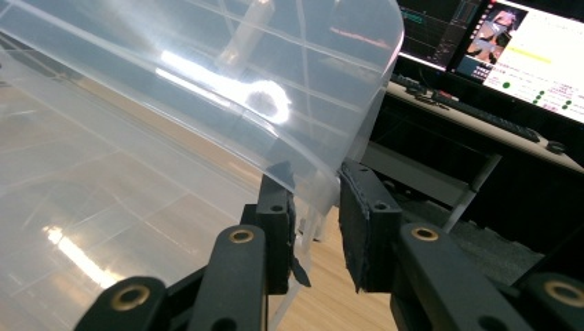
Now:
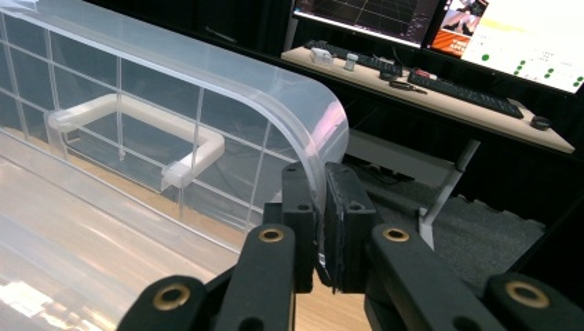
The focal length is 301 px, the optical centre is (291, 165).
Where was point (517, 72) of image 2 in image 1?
[536, 101]
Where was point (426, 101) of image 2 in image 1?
[448, 114]
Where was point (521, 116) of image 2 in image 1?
[537, 140]
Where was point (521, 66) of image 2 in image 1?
[540, 96]
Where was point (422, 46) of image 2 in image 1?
[446, 69]
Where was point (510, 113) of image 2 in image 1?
[527, 137]
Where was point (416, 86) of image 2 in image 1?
[439, 103]
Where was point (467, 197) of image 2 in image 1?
[478, 224]
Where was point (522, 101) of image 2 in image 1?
[540, 131]
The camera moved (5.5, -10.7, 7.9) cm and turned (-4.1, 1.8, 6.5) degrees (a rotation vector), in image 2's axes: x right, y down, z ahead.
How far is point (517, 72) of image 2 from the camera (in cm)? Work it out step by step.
In image 1: (536, 101)
Lens distortion: small
With the camera's turn undone = (536, 101) rotated by (4.1, -1.8, -6.5) degrees = (516, 53)
Parallax in y = 53 − 72 = -19 px
Pixels from centre = 53 − 165 = -112 px
Depth = (focal length × move down − pixels from centre × move ahead) ÷ parallax = (301 × (-10.7) − (-112) × 7.9) ÷ (-19) = (-3220.7 − (-884.8)) ÷ (-19) = -2335.9 ÷ (-19) = 122.9 cm
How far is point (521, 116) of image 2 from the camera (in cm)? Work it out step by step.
In image 1: (537, 140)
Lens distortion: small
With the camera's turn undone = (537, 140) rotated by (4.1, -1.8, -6.5) degrees = (519, 92)
Parallax in y = 92 − 116 = -24 px
Pixels from centre = 92 − 165 = -73 px
Depth = (focal length × move down − pixels from centre × move ahead) ÷ parallax = (301 × (-10.7) − (-73) × 7.9) ÷ (-24) = (-3220.7 − (-576.7)) ÷ (-24) = -2644 ÷ (-24) = 110.2 cm
